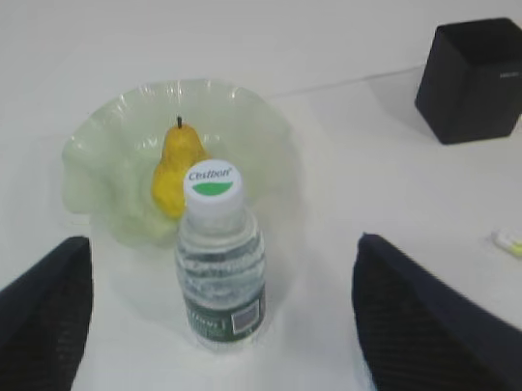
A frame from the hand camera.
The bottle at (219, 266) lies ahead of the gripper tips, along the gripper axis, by 13.3 cm.
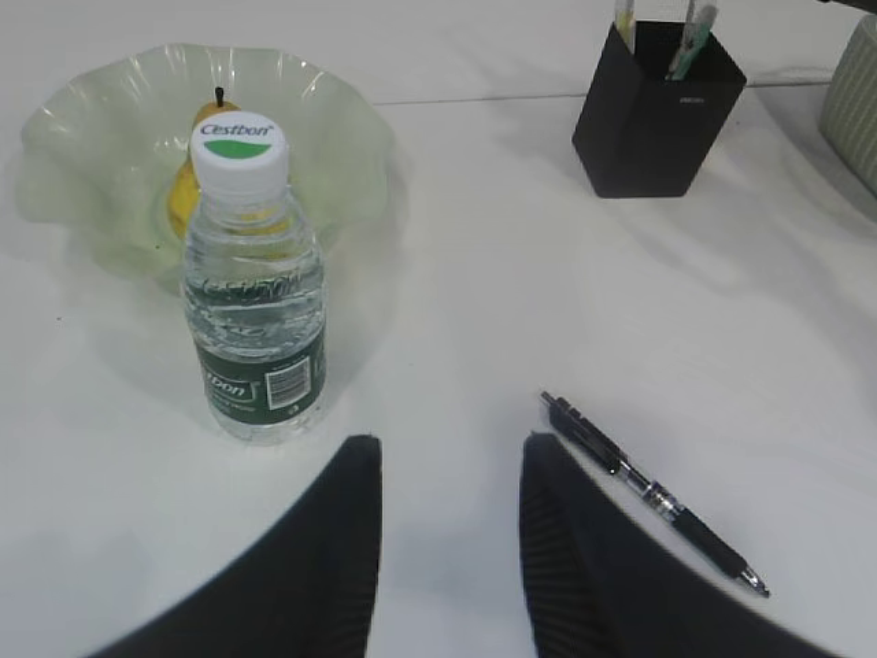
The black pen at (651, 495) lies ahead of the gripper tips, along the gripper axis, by 19.5 cm.
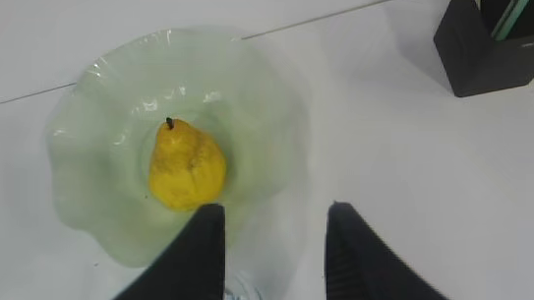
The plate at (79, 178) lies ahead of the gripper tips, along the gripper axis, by 27.2 cm.
